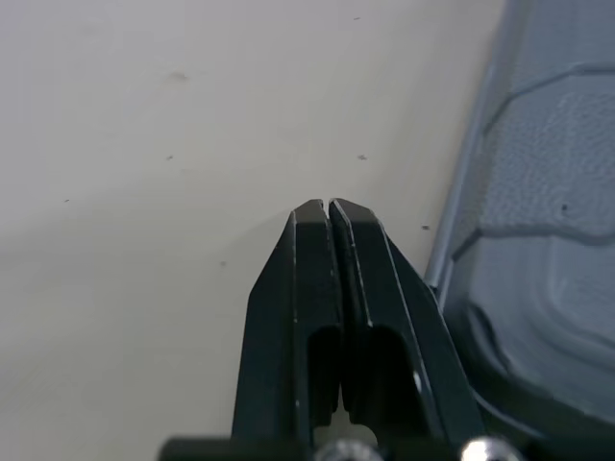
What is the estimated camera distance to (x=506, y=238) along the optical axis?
0.065 meters

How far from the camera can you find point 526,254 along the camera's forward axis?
62 millimetres

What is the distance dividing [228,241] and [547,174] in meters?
0.079

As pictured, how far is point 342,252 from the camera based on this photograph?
7.0 centimetres

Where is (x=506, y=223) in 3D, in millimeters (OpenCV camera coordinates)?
(36, -1, 67)

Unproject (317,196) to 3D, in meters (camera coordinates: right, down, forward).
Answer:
(0.003, -0.010, 0.114)

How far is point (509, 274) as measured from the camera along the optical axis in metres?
0.062

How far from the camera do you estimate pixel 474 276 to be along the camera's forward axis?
0.066 m

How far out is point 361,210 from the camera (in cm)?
8.0

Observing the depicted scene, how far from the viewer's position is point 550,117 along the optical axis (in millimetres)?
79

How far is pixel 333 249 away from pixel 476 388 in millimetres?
34

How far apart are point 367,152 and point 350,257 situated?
6.6 centimetres

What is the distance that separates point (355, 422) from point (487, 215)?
0.044 metres

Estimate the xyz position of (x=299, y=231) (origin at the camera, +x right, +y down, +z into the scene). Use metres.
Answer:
(-0.002, 0.000, 0.072)

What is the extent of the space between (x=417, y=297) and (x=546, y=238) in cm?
2.4

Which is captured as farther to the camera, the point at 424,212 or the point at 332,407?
the point at 424,212

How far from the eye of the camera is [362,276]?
2.49 inches

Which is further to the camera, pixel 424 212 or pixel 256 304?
pixel 424 212

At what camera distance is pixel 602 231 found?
0.061 metres
